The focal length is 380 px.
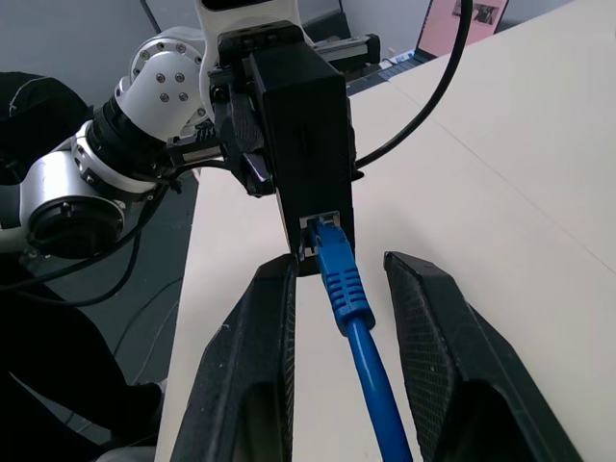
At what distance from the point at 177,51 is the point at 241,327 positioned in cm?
20.2

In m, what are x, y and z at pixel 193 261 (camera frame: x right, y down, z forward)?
(-0.137, 0.040, 0.482)

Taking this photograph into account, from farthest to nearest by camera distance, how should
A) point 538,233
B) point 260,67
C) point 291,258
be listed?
point 538,233
point 260,67
point 291,258

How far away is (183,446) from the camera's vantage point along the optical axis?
53 mm

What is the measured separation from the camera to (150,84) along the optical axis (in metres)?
0.222

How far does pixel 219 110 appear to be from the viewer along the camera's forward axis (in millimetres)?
151

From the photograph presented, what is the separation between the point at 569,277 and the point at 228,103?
0.942 feet

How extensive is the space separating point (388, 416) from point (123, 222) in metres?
0.267

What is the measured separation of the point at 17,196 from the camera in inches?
10.33

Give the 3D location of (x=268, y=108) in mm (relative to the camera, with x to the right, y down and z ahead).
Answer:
(-10, -36, 110)

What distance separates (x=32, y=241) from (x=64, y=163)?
58 millimetres

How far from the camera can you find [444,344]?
0.063 meters

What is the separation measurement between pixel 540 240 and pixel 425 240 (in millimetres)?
97

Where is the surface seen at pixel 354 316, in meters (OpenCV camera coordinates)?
(0.013, 0.021, 0.092)

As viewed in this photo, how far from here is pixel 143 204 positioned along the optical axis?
305 millimetres

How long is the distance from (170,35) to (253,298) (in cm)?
20.1

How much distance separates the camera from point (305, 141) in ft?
0.385

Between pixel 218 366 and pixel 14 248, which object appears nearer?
pixel 218 366

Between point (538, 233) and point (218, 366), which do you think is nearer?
point (218, 366)

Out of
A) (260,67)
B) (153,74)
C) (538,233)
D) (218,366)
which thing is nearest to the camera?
(218,366)

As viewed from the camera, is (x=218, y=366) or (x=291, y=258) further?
(x=291, y=258)

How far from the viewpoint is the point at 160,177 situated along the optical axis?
0.266m

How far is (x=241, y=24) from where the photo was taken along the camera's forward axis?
15.9cm
